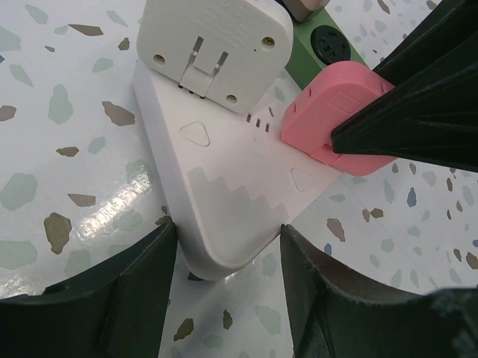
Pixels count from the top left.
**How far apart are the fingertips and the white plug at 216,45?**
~87 millimetres

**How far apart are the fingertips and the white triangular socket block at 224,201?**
~17 millimetres

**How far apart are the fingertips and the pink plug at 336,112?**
~80 millimetres

